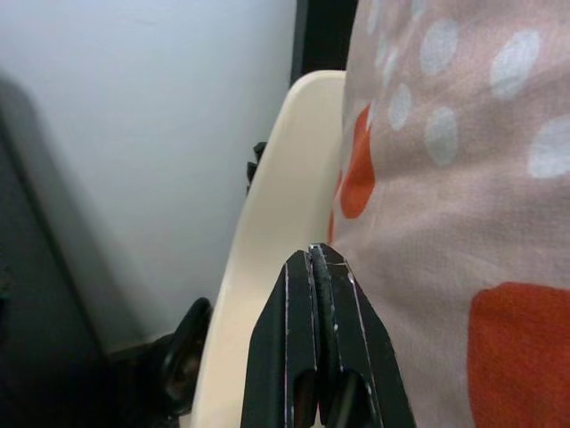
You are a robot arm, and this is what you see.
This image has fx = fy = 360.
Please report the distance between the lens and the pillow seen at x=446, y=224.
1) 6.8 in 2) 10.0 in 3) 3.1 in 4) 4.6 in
4) 4.6 in
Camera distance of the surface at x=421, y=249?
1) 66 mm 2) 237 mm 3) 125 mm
3) 125 mm
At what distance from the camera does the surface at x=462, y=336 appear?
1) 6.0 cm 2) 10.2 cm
2) 10.2 cm
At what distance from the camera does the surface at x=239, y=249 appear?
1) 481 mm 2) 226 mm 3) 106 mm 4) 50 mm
1) 481 mm
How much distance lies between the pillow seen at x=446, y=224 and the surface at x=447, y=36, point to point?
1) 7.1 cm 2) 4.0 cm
1) 7.1 cm
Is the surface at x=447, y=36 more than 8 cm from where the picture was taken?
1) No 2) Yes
2) Yes
